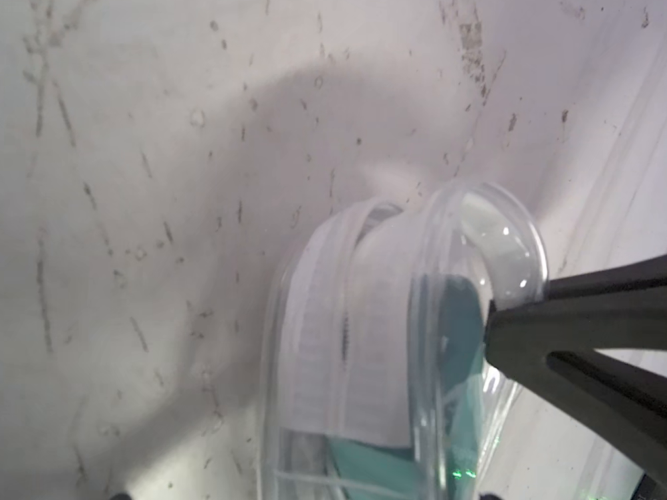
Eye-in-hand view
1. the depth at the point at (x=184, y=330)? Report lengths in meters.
About 0.099 meters
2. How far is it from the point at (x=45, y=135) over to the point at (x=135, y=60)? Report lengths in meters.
About 0.022 meters
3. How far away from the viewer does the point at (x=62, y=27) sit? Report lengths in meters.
About 0.078 meters
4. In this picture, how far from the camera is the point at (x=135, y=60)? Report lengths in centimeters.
About 8.6 centimeters
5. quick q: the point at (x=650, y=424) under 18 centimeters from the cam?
Yes
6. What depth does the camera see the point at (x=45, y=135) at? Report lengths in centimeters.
About 7.8 centimeters
